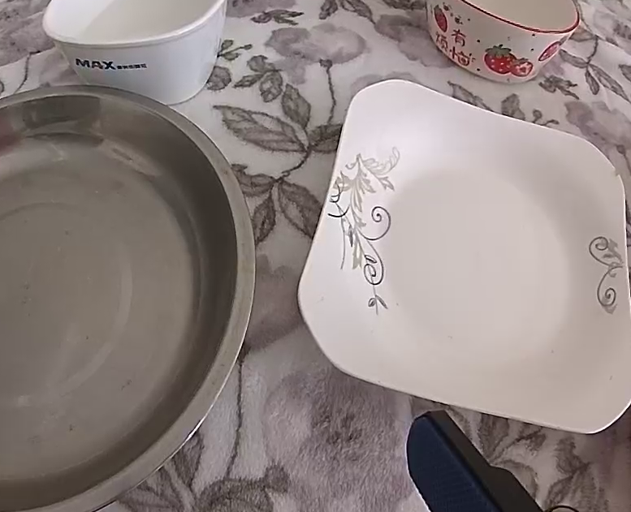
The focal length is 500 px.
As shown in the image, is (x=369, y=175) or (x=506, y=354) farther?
(x=369, y=175)

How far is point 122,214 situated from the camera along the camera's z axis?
24.7 cm

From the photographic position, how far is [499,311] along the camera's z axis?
0.232m

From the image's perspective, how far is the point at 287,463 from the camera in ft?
0.641

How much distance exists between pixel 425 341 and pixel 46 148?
0.235 meters

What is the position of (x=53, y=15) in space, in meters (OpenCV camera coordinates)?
(-0.148, -0.148, 0.242)

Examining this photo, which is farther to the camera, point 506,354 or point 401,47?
point 401,47

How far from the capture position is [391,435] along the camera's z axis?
205mm

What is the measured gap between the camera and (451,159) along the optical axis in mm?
272

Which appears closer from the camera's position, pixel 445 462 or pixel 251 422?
pixel 445 462

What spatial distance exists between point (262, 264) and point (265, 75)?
13.6 centimetres

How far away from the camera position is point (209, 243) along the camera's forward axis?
0.764 feet

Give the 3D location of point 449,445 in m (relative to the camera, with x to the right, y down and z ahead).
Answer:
(0.030, 0.038, 0.097)

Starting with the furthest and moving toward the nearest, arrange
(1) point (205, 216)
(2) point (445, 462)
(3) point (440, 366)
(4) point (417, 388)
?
(1) point (205, 216), (3) point (440, 366), (4) point (417, 388), (2) point (445, 462)

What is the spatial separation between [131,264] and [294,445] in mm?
117

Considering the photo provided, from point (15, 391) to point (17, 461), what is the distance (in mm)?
34

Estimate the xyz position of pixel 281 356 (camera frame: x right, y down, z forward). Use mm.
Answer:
(-14, 45, 218)

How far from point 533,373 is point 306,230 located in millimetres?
132

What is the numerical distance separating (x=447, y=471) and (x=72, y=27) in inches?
12.30

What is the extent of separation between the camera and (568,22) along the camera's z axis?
281 millimetres

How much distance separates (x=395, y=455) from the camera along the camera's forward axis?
20.1cm

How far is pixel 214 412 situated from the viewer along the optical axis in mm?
203

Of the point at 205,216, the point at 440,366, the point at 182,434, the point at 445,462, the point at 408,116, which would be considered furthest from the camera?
the point at 408,116
